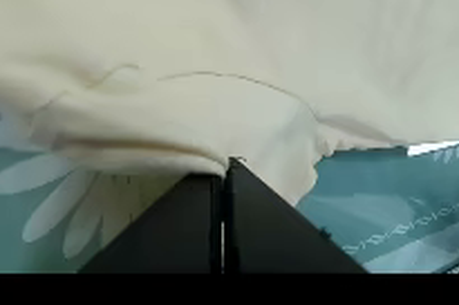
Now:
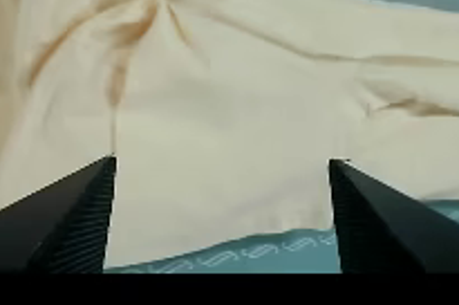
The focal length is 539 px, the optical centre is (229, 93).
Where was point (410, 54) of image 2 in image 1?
out of view
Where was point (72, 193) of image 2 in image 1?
on the gripper
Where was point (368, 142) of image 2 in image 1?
out of view
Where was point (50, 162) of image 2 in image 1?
out of view
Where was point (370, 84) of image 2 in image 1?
out of view
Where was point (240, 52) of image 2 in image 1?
out of view
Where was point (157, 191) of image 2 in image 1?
out of view
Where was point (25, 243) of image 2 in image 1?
on the gripper
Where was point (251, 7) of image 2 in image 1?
out of view
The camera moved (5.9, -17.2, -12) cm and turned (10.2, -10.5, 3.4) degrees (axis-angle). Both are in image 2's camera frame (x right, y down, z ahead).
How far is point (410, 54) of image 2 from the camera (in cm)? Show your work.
Match in image 1: out of view, so can't triangulate
Estimated depth ≈ 43.0 cm
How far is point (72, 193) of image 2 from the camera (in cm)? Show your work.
Match in image 1: it moves with the camera, so can't triangulate
Estimated depth ≈ 9.8 cm
